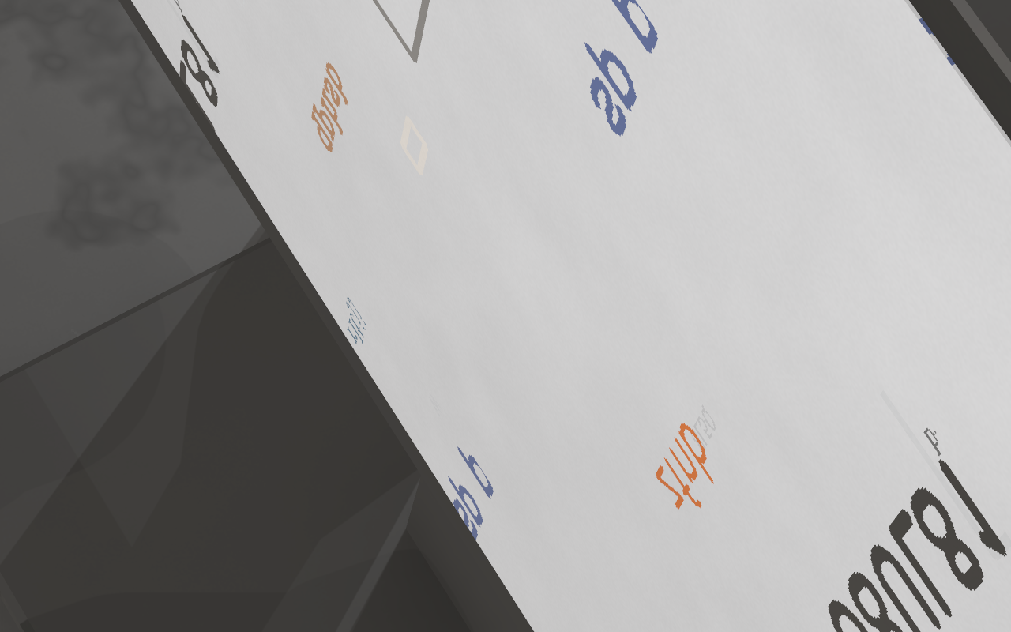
> Depth of the surface at (709, 499) from the viewer, in meters? Tell me briefly.
It's about 0.487 metres away.
> Tell me if the surface at (310, 82) is nearer to the camera than 0.8 metres.
yep
> what is distance of the surface at (431, 363) to the camera
(in meters) Tell me briefly.
That's 0.591 metres.
> Tell me the distance from the camera to the surface at (89, 178). (in meters) Tell me briefly.
Somewhere near 0.749 metres.
> What's the depth of the surface at (832, 368) in this frame, in meters? Tell me briefly.
Estimated at 0.418 metres.
> At what distance from the camera does the surface at (137, 242) appear, in meters? Tell me briefly.
About 0.744 metres from the camera.
> How distant is the surface at (431, 363) from the surface at (137, 242), in meters? Tell me briefly.
Roughly 0.174 metres in a straight line.
